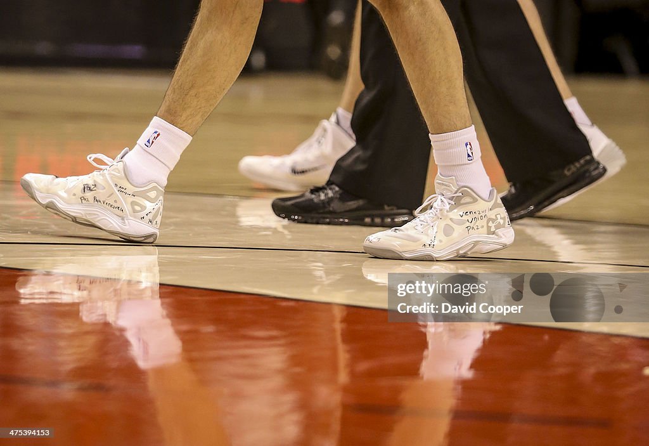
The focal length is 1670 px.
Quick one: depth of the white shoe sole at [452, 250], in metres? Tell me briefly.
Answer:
3.58 m from the camera.
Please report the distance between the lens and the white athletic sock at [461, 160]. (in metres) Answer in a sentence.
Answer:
The camera is 3.59 m from the white athletic sock at [461, 160].
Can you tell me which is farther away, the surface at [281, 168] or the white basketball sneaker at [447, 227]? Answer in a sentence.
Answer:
The surface at [281, 168] is further away.
